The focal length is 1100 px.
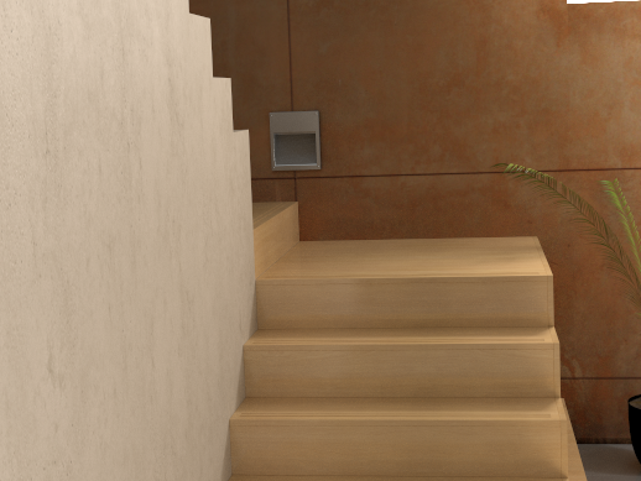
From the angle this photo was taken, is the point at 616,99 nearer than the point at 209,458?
No

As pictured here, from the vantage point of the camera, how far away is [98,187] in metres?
2.34

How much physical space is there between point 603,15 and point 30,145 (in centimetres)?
324

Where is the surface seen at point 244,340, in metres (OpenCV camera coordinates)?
(-0.26, 0.34, 3.75)

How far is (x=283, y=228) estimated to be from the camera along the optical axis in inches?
179

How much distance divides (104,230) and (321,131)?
256cm

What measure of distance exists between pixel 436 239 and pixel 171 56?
2175 mm

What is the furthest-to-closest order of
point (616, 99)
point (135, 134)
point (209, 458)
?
point (616, 99) > point (209, 458) > point (135, 134)

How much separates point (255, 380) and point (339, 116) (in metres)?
1.52

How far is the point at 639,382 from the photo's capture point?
15.8ft

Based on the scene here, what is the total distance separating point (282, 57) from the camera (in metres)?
4.83

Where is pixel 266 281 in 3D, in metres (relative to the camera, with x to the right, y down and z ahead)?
(-0.19, 0.15, 3.95)

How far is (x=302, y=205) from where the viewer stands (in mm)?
4907

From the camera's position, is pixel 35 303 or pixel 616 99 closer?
pixel 35 303

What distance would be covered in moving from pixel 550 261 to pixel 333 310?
4.26 feet

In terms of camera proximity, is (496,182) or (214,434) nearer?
(214,434)

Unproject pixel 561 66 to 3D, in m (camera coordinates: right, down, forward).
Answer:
(1.03, -0.75, 4.67)

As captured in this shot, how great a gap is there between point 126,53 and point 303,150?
93.9 inches

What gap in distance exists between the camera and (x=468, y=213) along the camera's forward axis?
189 inches

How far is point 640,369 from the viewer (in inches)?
189

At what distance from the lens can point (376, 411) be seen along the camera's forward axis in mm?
3536

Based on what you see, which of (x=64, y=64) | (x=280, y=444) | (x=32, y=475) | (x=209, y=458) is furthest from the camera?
(x=280, y=444)

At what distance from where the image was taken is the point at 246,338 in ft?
12.5
